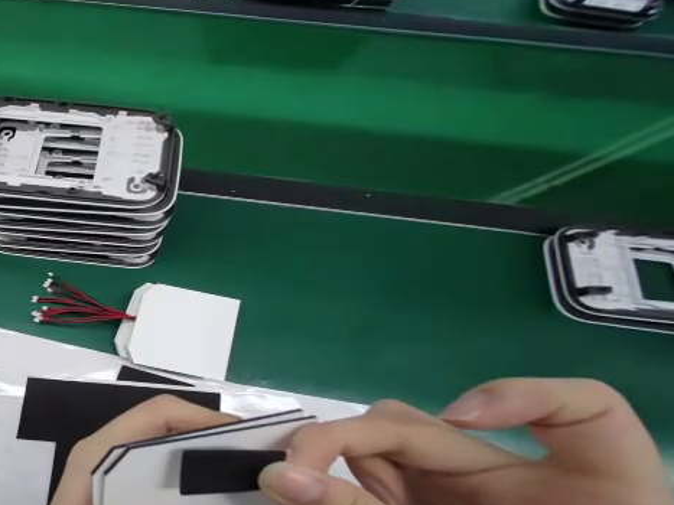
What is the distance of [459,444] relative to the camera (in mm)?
174

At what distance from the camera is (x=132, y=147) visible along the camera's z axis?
0.322 m

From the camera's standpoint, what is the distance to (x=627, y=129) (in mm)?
1022

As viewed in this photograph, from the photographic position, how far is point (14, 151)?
297 mm

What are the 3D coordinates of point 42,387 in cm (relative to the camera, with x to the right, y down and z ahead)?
(-18.9, 13.4, 28.7)

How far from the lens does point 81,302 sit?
34.0cm

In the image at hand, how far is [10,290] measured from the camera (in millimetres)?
319

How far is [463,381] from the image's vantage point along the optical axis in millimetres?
1283

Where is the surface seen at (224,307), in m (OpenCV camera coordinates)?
(-0.073, 0.055, 0.381)

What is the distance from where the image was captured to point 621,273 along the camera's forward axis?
0.609m

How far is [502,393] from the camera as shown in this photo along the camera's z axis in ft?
0.538

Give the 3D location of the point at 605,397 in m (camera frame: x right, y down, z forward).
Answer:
(0.060, 0.050, 0.169)
